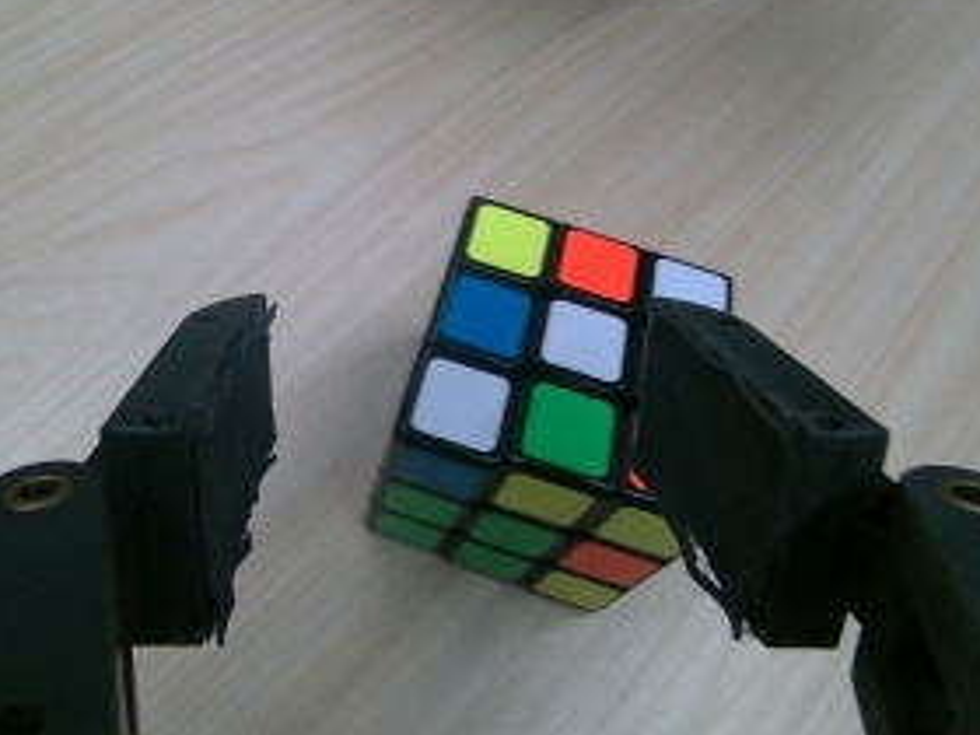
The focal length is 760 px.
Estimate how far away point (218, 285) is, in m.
0.205
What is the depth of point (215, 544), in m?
0.077
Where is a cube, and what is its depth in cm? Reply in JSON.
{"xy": [512, 484], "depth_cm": 13.4}
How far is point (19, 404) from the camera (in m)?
0.179
